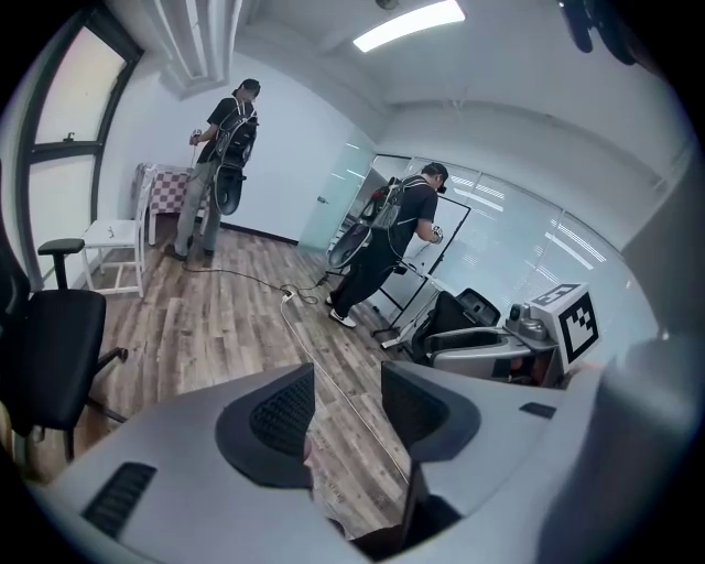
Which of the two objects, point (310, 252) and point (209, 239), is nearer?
point (209, 239)

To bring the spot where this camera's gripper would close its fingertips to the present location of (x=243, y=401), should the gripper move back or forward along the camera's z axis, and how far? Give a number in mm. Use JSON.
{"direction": "back", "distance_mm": 48}

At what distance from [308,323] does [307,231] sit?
82.62 inches

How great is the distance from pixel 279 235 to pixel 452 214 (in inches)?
105.30

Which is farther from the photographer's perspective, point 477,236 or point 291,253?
point 291,253

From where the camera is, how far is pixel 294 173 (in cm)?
231.7

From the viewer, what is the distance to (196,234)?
1.689 metres

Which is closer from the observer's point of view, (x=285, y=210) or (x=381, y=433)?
(x=381, y=433)

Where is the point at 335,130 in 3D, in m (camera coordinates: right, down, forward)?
(-0.206, -2.539, 2.180)

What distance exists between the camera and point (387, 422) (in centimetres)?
95.5

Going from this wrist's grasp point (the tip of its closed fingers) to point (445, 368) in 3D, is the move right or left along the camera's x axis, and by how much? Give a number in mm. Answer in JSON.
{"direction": "right", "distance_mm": 79}

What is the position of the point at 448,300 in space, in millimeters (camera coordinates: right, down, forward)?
(681, 115, 1018)

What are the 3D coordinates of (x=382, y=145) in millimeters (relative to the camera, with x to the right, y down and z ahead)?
(682, -2687, 2669)

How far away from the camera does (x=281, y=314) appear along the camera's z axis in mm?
1424

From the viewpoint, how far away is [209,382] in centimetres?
65.6

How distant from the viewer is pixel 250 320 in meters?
1.186

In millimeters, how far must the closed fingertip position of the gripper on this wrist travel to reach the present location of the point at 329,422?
1051

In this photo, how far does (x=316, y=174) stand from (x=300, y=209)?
674 millimetres

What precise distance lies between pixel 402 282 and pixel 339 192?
212.3 centimetres

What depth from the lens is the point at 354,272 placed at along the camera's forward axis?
59.24 inches

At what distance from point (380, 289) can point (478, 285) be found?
117.9 cm

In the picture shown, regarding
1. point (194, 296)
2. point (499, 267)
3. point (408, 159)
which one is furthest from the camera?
point (408, 159)

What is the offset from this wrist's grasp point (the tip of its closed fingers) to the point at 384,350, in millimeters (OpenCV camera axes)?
(393, 681, 1590)

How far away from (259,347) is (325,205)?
2.698m

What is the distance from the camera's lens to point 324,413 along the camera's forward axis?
2.788 feet

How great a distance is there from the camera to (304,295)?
186.0 centimetres

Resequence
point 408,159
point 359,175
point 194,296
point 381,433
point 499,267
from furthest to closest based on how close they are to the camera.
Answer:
point 359,175 > point 408,159 > point 499,267 > point 194,296 > point 381,433
